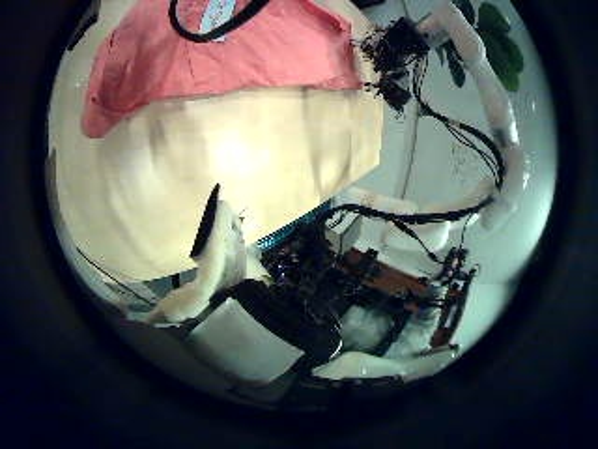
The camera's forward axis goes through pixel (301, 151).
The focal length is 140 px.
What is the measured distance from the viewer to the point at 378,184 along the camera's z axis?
123.9 centimetres

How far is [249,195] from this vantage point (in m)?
0.26

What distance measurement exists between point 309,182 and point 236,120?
0.784ft

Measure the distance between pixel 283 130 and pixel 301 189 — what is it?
164 millimetres

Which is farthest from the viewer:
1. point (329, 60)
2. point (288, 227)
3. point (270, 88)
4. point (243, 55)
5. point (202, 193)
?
point (288, 227)

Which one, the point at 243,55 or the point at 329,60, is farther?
the point at 329,60

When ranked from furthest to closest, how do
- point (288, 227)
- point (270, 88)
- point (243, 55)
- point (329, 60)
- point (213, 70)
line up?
point (288, 227) > point (329, 60) > point (270, 88) > point (243, 55) > point (213, 70)

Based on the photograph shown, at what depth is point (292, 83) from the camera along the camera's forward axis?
9.70 inches

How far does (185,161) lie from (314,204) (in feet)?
1.14

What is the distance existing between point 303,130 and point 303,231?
13.94 inches

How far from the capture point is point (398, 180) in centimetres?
108.9

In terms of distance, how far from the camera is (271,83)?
0.721ft

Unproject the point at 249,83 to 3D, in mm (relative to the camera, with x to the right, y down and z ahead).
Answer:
(-79, -104, 196)

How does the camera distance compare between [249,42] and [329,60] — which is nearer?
[249,42]

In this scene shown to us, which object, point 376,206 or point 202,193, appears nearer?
point 202,193

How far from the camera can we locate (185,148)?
0.17 meters

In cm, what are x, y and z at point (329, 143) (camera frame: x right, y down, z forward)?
(8.3, -2.4, 40.2)

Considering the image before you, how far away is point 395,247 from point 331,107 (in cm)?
172.4

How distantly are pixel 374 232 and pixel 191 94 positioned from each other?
180.8cm

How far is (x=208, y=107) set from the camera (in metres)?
0.18

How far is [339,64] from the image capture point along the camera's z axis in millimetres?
348

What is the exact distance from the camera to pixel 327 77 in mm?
316

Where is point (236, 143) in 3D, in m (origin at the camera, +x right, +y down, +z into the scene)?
(-0.109, -0.014, 0.226)
